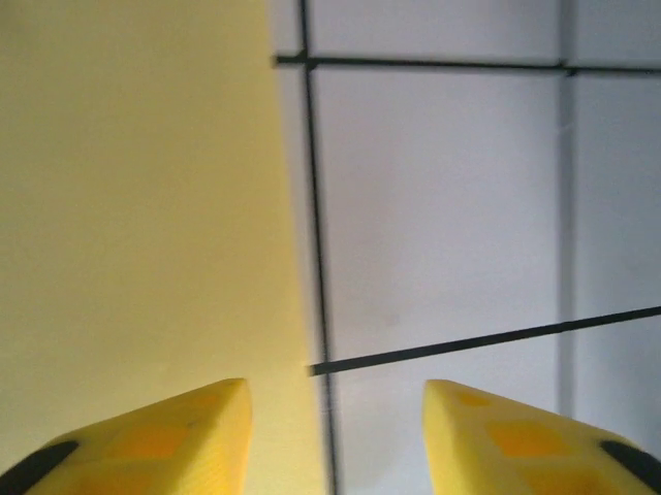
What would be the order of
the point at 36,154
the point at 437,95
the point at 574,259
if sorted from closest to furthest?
the point at 36,154 → the point at 437,95 → the point at 574,259

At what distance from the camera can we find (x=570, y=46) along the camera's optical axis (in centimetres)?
15.2

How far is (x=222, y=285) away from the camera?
0.417ft

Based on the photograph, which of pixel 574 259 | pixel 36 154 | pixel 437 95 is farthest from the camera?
pixel 574 259

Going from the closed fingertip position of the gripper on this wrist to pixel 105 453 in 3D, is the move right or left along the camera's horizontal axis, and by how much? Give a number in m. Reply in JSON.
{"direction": "left", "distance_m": 0.035}

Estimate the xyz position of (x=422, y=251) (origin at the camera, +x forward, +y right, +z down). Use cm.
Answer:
(14.4, 3.3, 0.0)

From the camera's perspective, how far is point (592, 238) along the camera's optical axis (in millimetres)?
163

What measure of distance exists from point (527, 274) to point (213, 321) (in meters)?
0.12

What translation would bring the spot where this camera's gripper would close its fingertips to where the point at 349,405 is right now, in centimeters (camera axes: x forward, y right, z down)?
(4.9, 0.6, 2.0)

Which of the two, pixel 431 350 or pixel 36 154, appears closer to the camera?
pixel 36 154

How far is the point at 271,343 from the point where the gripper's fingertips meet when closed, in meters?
0.04

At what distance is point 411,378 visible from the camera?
14.8 centimetres

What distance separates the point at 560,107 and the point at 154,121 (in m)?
0.14

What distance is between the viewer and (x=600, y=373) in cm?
17.1

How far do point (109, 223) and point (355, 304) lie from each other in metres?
0.08

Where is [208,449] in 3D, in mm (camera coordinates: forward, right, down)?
(65, -19, 32)

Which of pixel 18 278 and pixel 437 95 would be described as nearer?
pixel 18 278

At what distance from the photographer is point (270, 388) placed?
13.4 centimetres

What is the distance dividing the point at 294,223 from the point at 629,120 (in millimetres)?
142

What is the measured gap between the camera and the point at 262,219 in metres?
0.13

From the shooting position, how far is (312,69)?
12.8cm

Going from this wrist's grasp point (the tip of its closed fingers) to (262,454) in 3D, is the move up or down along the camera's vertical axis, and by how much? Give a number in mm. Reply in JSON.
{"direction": "down", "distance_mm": 34}

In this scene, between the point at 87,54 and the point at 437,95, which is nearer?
the point at 87,54

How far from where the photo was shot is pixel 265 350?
13.2 cm

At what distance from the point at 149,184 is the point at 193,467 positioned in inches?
3.34

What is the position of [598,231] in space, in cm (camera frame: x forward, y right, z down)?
(16.4, 10.9, -0.7)
